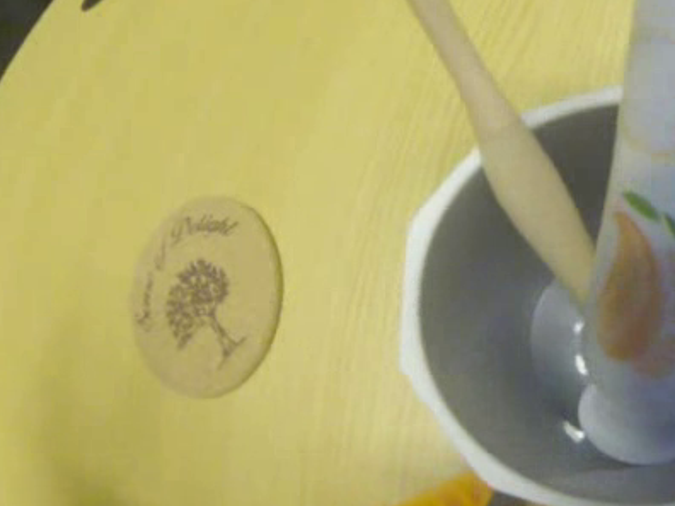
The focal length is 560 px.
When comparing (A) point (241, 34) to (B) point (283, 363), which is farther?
(A) point (241, 34)

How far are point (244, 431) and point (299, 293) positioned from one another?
0.079 meters

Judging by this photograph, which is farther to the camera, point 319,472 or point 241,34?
point 241,34

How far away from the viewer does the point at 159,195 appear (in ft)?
1.075

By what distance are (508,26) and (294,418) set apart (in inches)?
8.90

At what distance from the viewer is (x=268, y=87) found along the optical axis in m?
0.306

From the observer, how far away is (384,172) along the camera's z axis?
0.808 feet

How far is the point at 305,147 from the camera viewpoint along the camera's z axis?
27.5 cm

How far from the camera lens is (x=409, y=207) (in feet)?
0.770

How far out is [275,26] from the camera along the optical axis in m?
0.325

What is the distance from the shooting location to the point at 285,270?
25.9 centimetres

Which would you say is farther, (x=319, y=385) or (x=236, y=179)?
(x=236, y=179)

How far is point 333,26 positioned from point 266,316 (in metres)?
0.182

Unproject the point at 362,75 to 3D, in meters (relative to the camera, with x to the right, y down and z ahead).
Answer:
(0.007, -0.101, 0.272)

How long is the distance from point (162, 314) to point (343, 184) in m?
0.133

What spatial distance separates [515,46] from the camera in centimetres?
22.8

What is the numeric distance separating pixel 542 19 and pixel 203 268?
0.219 meters

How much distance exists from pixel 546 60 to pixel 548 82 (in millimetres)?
14

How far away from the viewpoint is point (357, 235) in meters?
0.244

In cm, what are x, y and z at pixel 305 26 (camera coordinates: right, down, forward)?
(-3.2, -14.8, 31.0)

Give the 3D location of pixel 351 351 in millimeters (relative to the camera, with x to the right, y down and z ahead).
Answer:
(4, 46, 230)
